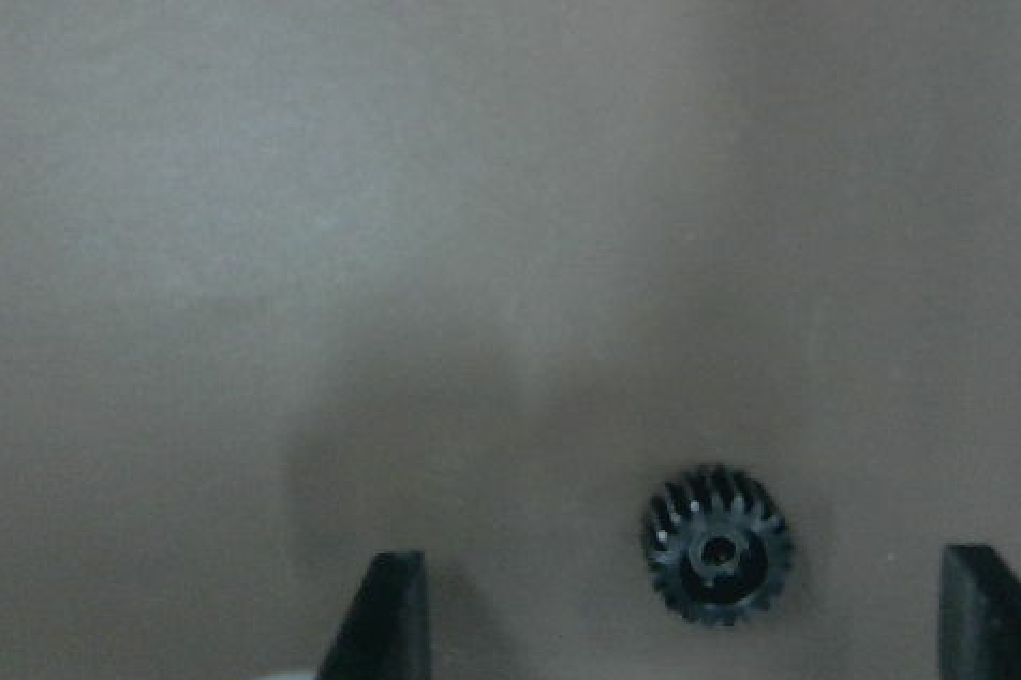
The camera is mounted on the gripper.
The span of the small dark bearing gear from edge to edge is 22 mm.
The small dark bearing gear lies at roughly 154 mm from the camera.
